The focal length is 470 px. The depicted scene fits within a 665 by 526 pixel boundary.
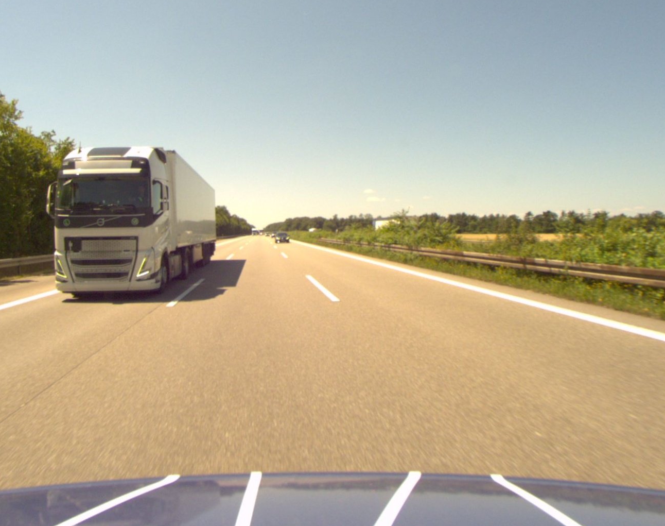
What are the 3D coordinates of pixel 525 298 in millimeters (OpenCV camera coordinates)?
(4092, 750, 11292)

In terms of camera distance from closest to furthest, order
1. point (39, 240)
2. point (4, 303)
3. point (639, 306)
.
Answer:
point (639, 306) → point (4, 303) → point (39, 240)

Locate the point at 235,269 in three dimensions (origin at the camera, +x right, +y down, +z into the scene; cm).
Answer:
(-452, 27, 2049)

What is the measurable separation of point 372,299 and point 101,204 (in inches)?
303

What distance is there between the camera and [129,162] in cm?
1056

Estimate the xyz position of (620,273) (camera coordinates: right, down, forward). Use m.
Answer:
(5.43, 0.17, 10.24)

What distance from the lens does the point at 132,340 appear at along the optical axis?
701cm

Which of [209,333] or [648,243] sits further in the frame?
[648,243]

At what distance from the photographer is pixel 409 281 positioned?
1480cm

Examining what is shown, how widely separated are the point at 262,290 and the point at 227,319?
4.21m

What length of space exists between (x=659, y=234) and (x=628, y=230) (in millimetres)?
1322

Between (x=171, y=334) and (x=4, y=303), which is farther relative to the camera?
(x=4, y=303)

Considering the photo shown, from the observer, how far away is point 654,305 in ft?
29.2

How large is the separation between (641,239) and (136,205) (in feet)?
36.9

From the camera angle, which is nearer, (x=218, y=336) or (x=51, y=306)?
(x=218, y=336)

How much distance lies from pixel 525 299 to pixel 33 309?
1111cm

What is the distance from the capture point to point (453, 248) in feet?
60.8

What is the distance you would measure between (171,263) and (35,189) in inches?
710

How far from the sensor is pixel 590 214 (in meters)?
12.6

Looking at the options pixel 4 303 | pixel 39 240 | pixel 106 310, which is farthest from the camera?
pixel 39 240

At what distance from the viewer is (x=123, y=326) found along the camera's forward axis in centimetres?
818

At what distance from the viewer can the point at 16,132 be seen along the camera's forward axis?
21.2m

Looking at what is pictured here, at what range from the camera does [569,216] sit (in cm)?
1324
